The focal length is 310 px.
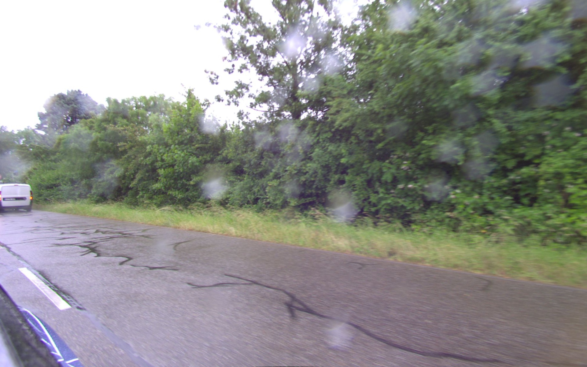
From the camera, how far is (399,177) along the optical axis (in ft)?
28.6

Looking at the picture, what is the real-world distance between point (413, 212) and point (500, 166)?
226cm

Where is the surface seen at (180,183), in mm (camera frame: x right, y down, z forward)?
(-5433, 53, 15231)

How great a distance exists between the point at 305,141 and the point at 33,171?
31.6 meters

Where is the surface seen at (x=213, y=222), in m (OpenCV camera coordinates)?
(-2.65, 1.35, 10.67)

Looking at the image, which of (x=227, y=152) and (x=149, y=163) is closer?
(x=227, y=152)

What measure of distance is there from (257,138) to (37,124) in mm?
34236

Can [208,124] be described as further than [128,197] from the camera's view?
No

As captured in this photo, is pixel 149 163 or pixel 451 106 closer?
pixel 451 106

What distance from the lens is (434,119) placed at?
26.3 ft

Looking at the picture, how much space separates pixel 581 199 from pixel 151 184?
56.9 ft

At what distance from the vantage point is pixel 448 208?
315 inches

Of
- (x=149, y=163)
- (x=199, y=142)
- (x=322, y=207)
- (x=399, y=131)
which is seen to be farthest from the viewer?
(x=149, y=163)

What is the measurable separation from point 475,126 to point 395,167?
2285 millimetres

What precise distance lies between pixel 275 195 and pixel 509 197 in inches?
269

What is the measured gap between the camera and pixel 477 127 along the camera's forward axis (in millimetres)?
7924

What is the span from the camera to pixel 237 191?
1346 centimetres

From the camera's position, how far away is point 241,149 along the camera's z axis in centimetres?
1435

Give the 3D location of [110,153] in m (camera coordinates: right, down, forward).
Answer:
(-12.33, -1.96, 21.07)

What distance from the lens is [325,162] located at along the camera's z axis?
31.7 ft

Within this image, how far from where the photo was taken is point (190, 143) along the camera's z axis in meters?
16.1

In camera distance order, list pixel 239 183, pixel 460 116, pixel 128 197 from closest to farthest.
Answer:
pixel 460 116, pixel 239 183, pixel 128 197

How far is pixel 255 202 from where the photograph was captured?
42.1 feet
